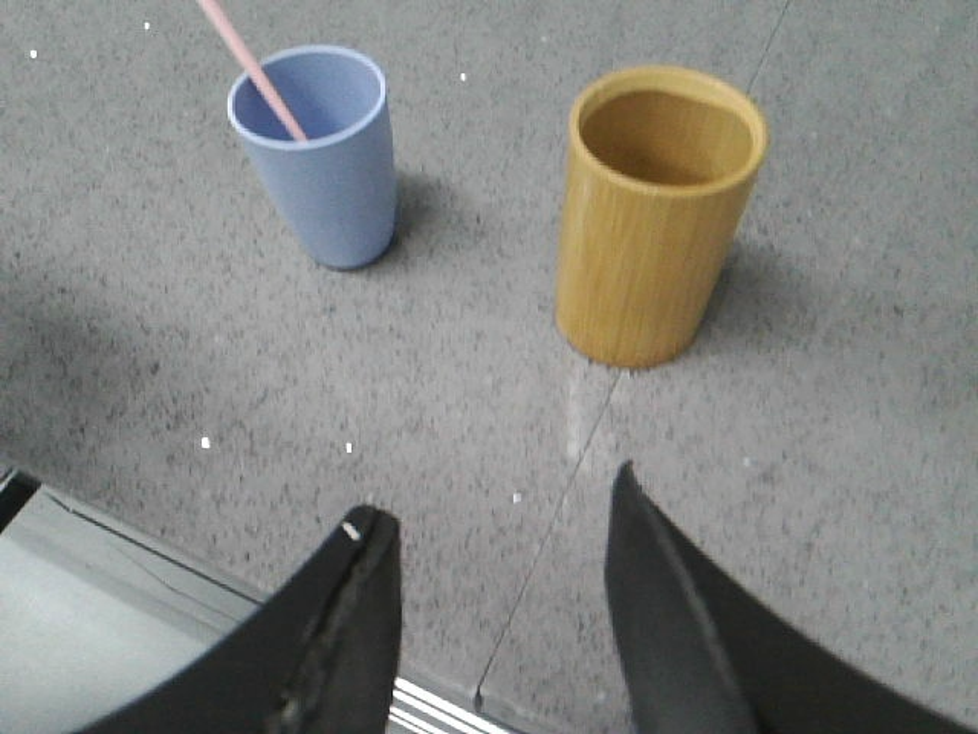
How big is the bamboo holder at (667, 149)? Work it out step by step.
True span ~ 14.5 cm
Edge pixels: (585, 354), (691, 70)
Apparent span = sqrt((691 - 585)**2 + (354 - 70)**2) = 303 px
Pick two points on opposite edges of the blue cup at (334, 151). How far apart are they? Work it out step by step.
True span ~ 7.0 cm
Edge pixels: (266, 187), (388, 124)
Apparent span = sqrt((388 - 266)**2 + (187 - 124)**2) = 137 px
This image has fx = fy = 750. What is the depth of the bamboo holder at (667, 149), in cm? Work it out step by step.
Distance = focal length * true span / apparent span = 750 * 14.5 / 303 = 35.9 cm
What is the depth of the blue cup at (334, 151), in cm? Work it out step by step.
Distance = focal length * true span / apparent span = 750 * 7.0 / 137 = 38.3 cm
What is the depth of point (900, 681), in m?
0.310
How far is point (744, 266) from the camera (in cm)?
43.8
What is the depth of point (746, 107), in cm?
31.9
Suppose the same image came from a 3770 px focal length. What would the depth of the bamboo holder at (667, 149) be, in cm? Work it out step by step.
Distance = focal length * true span / apparent span = 3770 * 14.5 / 303 = 180.4 cm
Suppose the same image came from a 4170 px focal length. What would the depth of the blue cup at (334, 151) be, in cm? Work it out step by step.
Distance = focal length * true span / apparent span = 4170 * 7.0 / 137 = 213.1 cm
